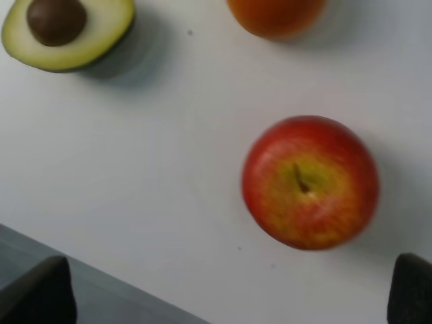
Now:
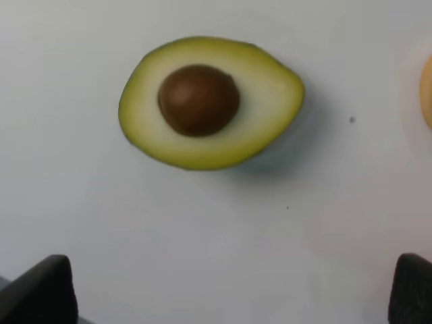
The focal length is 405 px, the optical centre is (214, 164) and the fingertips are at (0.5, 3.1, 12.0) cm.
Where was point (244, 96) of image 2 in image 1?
[89, 12]
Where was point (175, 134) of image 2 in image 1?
[41, 45]
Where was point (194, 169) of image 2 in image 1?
[57, 71]
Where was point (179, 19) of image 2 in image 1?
out of view
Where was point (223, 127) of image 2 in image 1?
[76, 36]
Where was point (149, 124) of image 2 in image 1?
[22, 40]
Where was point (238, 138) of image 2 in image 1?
[89, 44]
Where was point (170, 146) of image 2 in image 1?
[38, 54]
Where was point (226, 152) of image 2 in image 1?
[80, 56]
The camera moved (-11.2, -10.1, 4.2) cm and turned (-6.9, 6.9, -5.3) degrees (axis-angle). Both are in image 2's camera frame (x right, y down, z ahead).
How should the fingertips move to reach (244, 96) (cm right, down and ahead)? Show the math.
Same point in image 1: (89, 12)
Lens distortion: small
With the camera's turn undone = (89, 12) rotated by (6.9, -6.9, 5.3) degrees = (43, -70)
Shift in x = 43 − 244 = -201 px
Pixels from centre = 43 − 214 = -171 px
Depth = (focal length × move right − pixels from centre × move ahead) / shift = (405 × (-11.2) − (-171) × 4.2) / (-201) = (-4536 − (-718.2)) / (-201) = -3817.8 / (-201) = 19.0 cm
Right of the camera = (x − centre x) × depth / focal length = (244 − 214) × 19.0 / 405 = 1.4 cm
Down from the camera = (y − centre y) × depth / focal length = (96 − 164) × 19.0 / 405 = -3.2 cm
Offset = (right, down, depth) − fingertips = (1.4, -3.2, 19.0) − (0.5, 3.1, 12.0) = (0.9, -6.3, 7.0) cm
Between the fingers? no
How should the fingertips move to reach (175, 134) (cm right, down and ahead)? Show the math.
Same point in image 1: (41, 45)
Lens distortion: small
With the camera's turn undone = (41, 45) rotated by (6.9, -6.9, 5.3) degrees = (-15, -40)
Shift in x = -15 − 175 = -190 px
Pixels from centre = -15 − 214 = -229 px
Depth = (focal length × move right − pixels from centre × move ahead) / shift = (405 × (-11.2) − (-229) × 4.2) / (-190) = (-4536 − (-961.8)) / (-190) = -3574.2 / (-190) = 18.8 cm
Right of the camera = (x − centre x) × depth / focal length = (175 − 214) × 18.8 / 405 = -1.8 cm
Down from the camera = (y − centre y) × depth / focal length = (134 − 164) × 18.8 / 405 = -1.4 cm
Offset = (right, down, depth) − fingertips = (-1.8, -1.4, 18.8) − (0.5, 3.1, 12.0) = (-2.3, -4.5, 6.8) cm
Between the fingers? no
